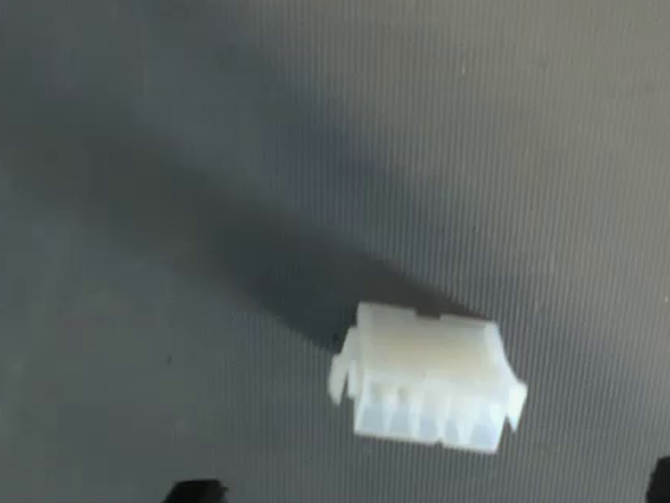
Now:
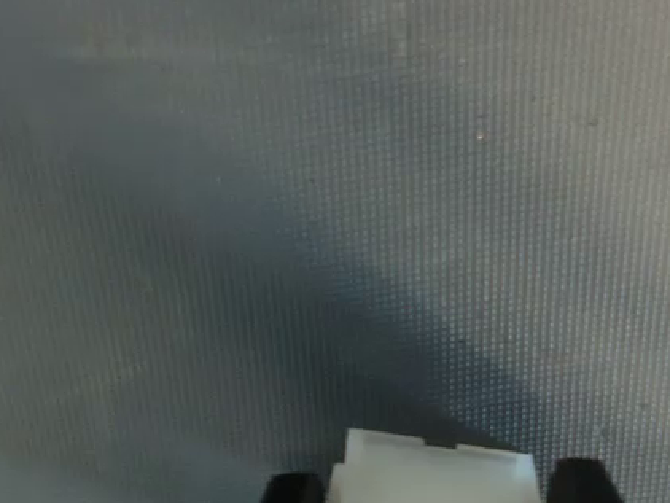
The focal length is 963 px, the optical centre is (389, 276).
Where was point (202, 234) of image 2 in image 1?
[256, 135]
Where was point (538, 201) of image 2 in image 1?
[502, 121]
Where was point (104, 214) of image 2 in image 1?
[185, 115]
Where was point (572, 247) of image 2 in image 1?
[524, 157]
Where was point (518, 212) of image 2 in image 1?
[487, 129]
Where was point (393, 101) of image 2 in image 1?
[404, 40]
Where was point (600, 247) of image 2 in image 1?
[545, 158]
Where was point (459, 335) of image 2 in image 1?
[440, 223]
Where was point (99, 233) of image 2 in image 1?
[179, 130]
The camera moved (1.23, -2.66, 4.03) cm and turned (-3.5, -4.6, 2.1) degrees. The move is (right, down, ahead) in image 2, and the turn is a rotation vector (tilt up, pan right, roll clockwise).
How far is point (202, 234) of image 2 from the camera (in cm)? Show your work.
Same point in image 1: (256, 135)
Lens distortion: small
With the camera's turn undone = (256, 135) rotated by (3.5, 4.6, -2.1) degrees = (327, 79)
Parallax in y = 79 - 234 = -155 px
Pixels from centre = 79 - 276 = -197 px
Depth = (focal length * move down - pixels from centre * move ahead) / parallax = (963 * (-2.66) - (-197) * 4.03) / (-155) = (-2561.58 - (-793.91)) / (-155) = -1767.67 / (-155) = 11.4 cm
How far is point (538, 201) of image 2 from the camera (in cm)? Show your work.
Same point in image 1: (502, 121)
Lens distortion: small
With the camera's turn undone = (502, 121) rotated by (3.5, 4.6, -2.1) degrees = (576, 52)
Parallax in y = 52 - 201 = -149 px
Pixels from centre = 52 - 276 = -224 px
Depth = (focal length * move down - pixels from centre * move ahead) / parallax = (963 * (-2.66) - (-224) * 4.03) / (-149) = (-2561.58 - (-902.72)) / (-149) = -1658.86 / (-149) = 11.1 cm
